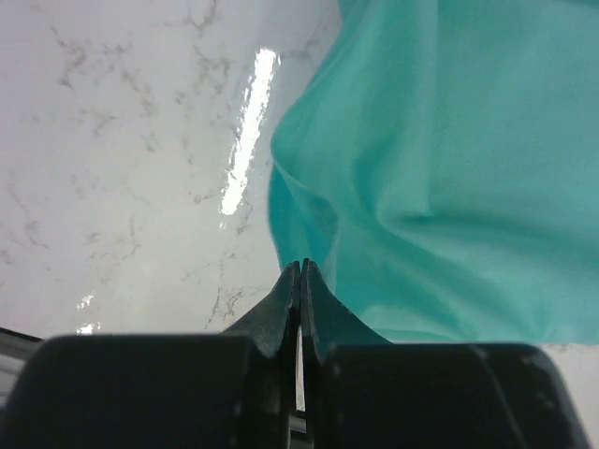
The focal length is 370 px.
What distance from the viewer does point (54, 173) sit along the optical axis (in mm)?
219

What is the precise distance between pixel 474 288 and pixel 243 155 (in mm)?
158

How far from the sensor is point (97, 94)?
7.83 inches

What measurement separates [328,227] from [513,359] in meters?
0.18

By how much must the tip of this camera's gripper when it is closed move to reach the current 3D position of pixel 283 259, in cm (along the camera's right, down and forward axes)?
(-1.2, 0.2, 7.4)

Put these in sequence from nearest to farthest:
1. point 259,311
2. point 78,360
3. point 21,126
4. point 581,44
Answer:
point 78,360 < point 259,311 < point 581,44 < point 21,126

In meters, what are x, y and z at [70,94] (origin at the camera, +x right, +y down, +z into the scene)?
(-0.129, -0.073, 0.199)

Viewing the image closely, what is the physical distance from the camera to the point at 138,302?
0.26 metres

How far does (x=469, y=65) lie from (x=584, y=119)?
6.9cm

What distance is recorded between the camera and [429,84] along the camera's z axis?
180 millimetres

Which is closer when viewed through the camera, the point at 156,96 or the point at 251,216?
the point at 156,96

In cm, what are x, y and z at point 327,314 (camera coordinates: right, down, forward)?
(0.6, 2.2, 9.2)

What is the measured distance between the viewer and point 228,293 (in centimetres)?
24.7

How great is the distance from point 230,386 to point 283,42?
0.18 metres

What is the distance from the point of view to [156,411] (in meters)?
0.03

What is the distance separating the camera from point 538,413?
0.03 meters

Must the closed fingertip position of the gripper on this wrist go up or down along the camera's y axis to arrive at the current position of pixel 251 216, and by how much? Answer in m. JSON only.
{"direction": "up", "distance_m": 0.024}

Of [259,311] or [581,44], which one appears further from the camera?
[581,44]

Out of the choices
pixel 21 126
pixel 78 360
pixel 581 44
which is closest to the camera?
pixel 78 360

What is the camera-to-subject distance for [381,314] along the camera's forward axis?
0.23 meters

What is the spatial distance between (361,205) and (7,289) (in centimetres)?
25.5

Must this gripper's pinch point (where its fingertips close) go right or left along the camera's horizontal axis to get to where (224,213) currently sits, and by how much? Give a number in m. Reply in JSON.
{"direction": "left", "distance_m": 0.047}

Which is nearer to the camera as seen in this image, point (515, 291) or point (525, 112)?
point (525, 112)

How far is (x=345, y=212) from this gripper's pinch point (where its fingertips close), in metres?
0.07

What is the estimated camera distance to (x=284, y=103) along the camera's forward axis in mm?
195

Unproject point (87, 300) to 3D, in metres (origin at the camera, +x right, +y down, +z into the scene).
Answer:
(-0.154, 0.053, 0.257)

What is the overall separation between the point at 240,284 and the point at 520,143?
186 mm
